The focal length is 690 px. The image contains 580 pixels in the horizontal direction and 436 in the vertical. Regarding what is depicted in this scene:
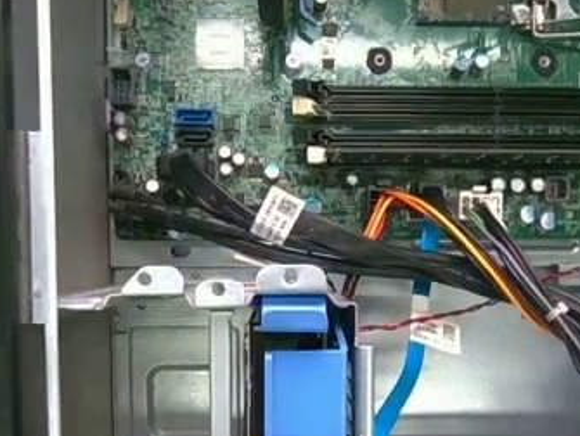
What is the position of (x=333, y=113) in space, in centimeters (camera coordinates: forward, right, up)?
(30.6, 1.9, 4.5)

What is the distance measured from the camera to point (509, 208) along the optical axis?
31.4 centimetres

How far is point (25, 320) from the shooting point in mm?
158

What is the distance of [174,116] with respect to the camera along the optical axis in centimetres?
31.2

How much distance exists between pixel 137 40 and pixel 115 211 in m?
0.077

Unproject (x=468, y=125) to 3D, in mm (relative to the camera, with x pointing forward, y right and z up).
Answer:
(311, 79, 40)

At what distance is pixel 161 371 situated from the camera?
32.1cm

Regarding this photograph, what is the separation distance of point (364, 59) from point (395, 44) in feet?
0.051

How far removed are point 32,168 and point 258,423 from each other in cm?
8.3

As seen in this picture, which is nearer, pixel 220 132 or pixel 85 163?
pixel 85 163

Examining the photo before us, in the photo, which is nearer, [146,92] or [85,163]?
[85,163]

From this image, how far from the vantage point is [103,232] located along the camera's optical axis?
0.985 feet

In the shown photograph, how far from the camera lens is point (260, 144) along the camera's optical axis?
0.314 m

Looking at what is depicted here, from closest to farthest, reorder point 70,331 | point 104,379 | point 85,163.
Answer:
point 70,331 < point 85,163 < point 104,379

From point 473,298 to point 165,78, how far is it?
0.165 meters

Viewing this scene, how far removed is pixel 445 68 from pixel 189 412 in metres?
0.199

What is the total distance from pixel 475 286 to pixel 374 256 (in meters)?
0.044

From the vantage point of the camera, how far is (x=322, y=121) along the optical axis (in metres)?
0.307

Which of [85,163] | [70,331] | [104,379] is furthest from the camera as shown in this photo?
[104,379]

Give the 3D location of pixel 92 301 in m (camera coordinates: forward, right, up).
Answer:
(0.172, -0.050, -0.021)

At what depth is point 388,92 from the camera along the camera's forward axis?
311mm

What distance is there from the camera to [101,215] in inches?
11.66
